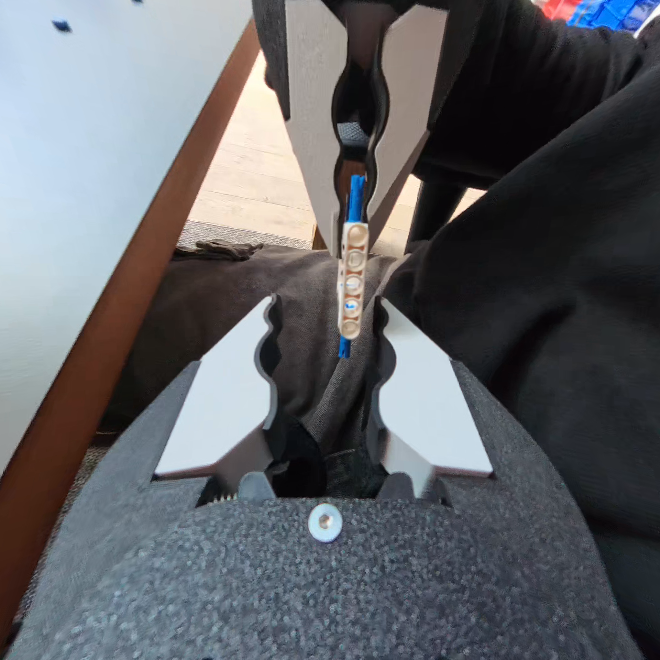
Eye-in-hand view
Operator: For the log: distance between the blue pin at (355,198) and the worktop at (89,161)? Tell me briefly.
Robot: Looks like 124 mm.
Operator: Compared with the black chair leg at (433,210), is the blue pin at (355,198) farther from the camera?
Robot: Nope
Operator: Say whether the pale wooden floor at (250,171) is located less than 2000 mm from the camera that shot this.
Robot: Yep
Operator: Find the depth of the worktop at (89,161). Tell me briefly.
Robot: 126 mm.
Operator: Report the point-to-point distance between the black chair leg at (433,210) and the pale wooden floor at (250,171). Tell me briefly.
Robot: Looks like 1131 mm.
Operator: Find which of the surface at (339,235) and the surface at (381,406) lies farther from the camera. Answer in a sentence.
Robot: That would be the surface at (339,235).
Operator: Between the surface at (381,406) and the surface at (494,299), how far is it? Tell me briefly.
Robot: Roughly 126 mm.
